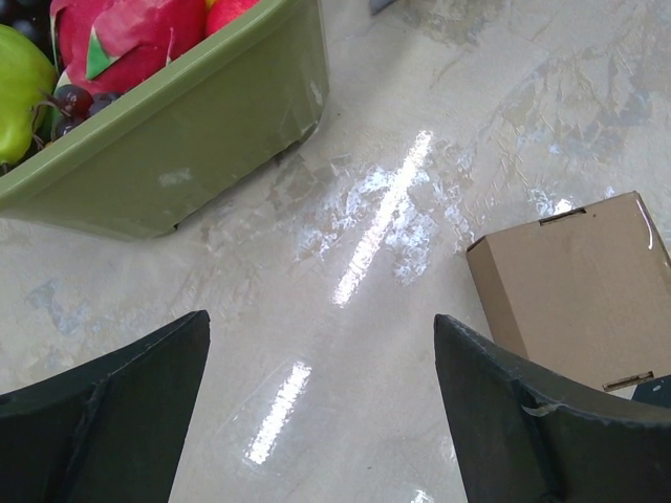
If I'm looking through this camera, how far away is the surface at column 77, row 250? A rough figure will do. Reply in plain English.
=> In camera coordinates, the surface at column 77, row 250 has a depth of 36 centimetres.
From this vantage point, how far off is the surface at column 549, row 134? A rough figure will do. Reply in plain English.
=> Along the camera's viewing axis, the surface at column 549, row 134 is 33 centimetres out.
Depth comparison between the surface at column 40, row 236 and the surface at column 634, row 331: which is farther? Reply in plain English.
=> As for the surface at column 40, row 236 and the surface at column 634, row 331, the farther away is the surface at column 40, row 236.
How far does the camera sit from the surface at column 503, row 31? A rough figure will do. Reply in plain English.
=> The surface at column 503, row 31 appears at a camera distance of 35 centimetres.
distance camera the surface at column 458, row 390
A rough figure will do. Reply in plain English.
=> From the lens, the surface at column 458, row 390 is about 12 centimetres away.
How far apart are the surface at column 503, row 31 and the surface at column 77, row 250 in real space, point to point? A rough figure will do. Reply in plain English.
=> The segment joining the surface at column 503, row 31 and the surface at column 77, row 250 has a length of 42 centimetres.
